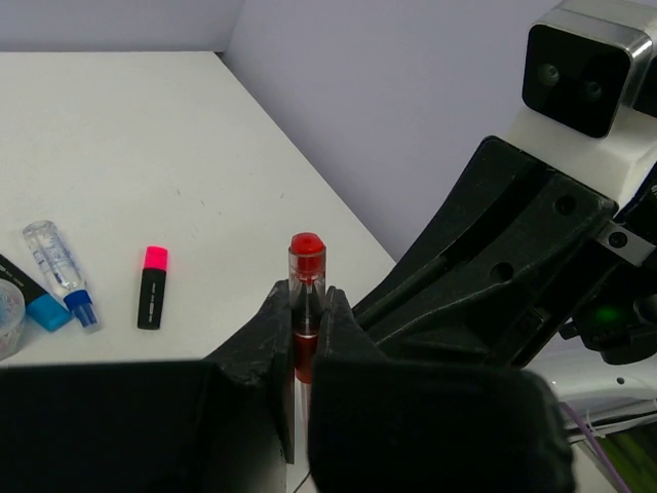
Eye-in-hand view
(1) Can you tell how far the spot at (x=514, y=144) is from the camera?
Solution: 180 mm
(2) Estimate the camera's range to the spot at (x=598, y=318).
Solution: 257 mm
(3) The spot at (x=43, y=357) is how far from the camera?
Solution: 386 mm
(4) I want to know how far the spot at (x=598, y=318) is from the spot at (x=105, y=325).
Solution: 452 mm
(5) Which is further off, the spot at (x=103, y=221) or the spot at (x=105, y=325)?
Solution: The spot at (x=103, y=221)
